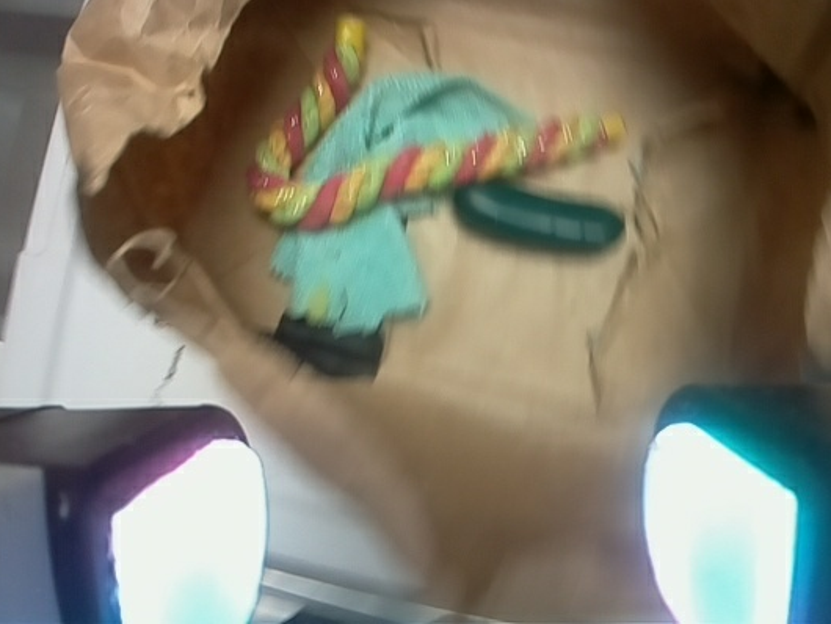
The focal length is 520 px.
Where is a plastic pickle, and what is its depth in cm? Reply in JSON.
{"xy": [541, 221], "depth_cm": 22.7}
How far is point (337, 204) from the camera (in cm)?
22.1
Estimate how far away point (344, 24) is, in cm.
22.7
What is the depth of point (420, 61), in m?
0.239
